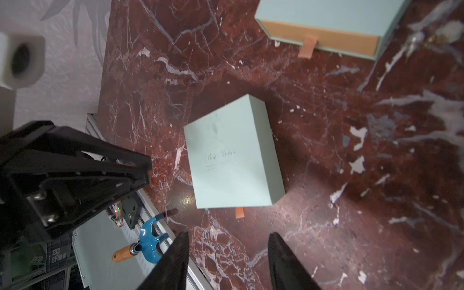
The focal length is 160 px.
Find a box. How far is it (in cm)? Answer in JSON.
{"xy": [231, 149], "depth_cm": 15.8}
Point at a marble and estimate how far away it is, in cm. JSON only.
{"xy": [368, 216], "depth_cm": 12.5}
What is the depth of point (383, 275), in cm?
12.1
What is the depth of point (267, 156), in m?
0.148
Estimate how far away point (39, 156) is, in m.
0.111
